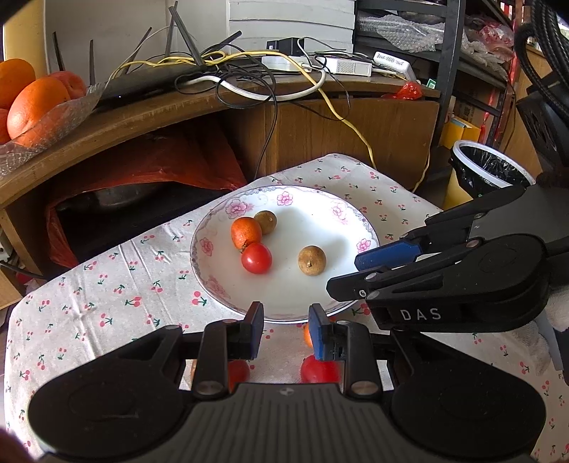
Looking at the picture, what's the actual width of the dark tomato at column 255, row 258 (mm)?
Answer:
29 millimeters
Looking at the picture, what's the actual width of the brown fruit at column 311, row 256 (mm)?
Answer:
26 millimeters
depth from camera for the brown fruit at column 311, row 256
Give it in mm.
Answer:
244 millimeters
I need the actual distance from the dark tomato at column 255, row 258 to the brown fruit at column 311, row 256, not the on-screen one. Give it in mm.
Answer:
51 millimeters
Between the white floral bowl and the dark tomato at column 255, row 258, which is at greater depth?
Answer:
The white floral bowl
